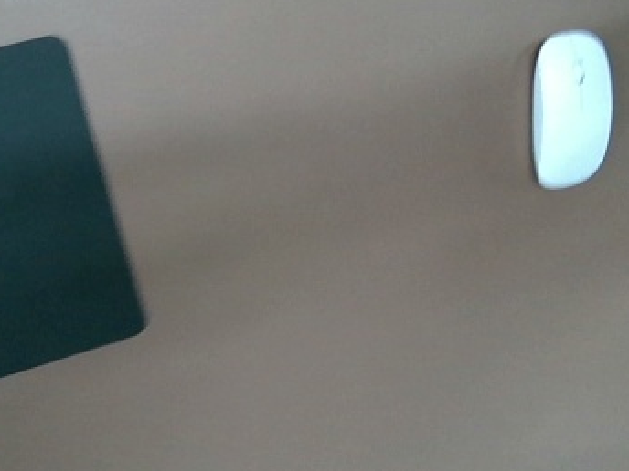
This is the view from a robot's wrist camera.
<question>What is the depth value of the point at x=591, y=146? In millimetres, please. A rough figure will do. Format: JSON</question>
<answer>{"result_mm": 561}</answer>
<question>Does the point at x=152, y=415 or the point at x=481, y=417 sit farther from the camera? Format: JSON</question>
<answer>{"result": "point at x=481, y=417"}</answer>
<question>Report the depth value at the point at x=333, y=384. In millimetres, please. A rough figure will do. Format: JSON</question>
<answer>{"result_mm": 553}</answer>
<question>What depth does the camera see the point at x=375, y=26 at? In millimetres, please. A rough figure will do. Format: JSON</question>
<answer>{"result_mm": 490}</answer>
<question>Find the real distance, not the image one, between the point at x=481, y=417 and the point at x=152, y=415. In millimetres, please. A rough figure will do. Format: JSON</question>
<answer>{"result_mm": 277}</answer>
